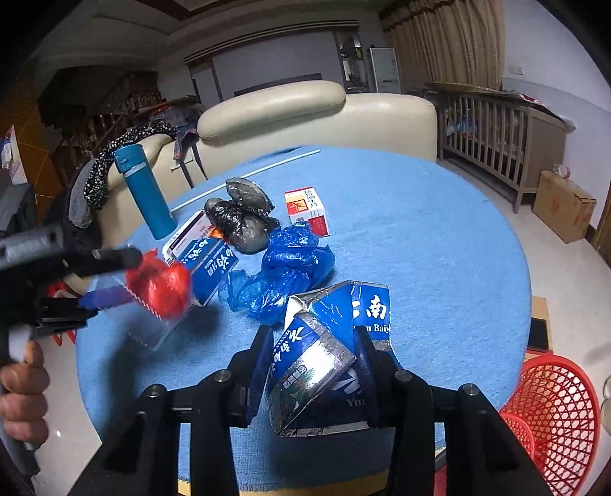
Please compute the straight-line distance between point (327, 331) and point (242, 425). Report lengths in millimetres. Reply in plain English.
The distance of point (327, 331) from point (242, 425) is about 61 mm.
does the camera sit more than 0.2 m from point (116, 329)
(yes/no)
yes
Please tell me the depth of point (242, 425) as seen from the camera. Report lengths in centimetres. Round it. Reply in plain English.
The camera sees point (242, 425) at a depth of 6 cm.
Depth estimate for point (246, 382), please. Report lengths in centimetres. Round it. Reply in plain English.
The camera is separated from point (246, 382) by 7 cm.
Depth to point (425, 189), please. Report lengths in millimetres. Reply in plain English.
In camera coordinates, point (425, 189) has a depth of 388 mm.
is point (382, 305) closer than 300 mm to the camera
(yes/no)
yes
